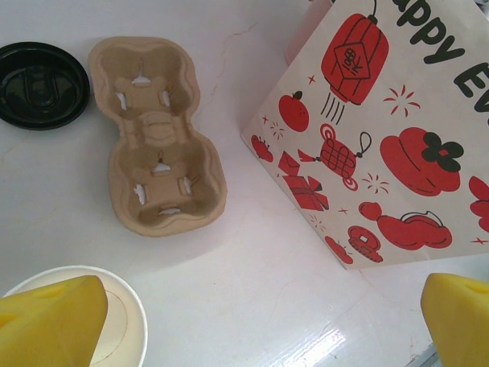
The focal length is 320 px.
**Question:** What is the black lid @ column 43, row 80's position relative to the fingertips, in the tool frame?
A. left 22 centimeters; up 2 centimeters; forward 26 centimeters
B. right 22 centimeters; up 2 centimeters; forward 26 centimeters
**Answer:** A. left 22 centimeters; up 2 centimeters; forward 26 centimeters

**Question:** Is the robot's tool lined up with the bag @ column 384, row 129, allowing 5 centimeters of error?
A. Yes
B. No
**Answer:** B. No

**Question:** how much sideways and how much vertical for the gripper to target the pink cup @ column 320, row 1
A. right 7 centimeters; down 9 centimeters
B. left 7 centimeters; down 9 centimeters
C. right 7 centimeters; up 9 centimeters
D. left 7 centimeters; up 9 centimeters
**Answer:** C. right 7 centimeters; up 9 centimeters

**Question:** How far in the gripper's pointing direction does the bag @ column 384, row 129 lie beyond the fingertips?
A. 16 centimeters
B. 26 centimeters
**Answer:** A. 16 centimeters

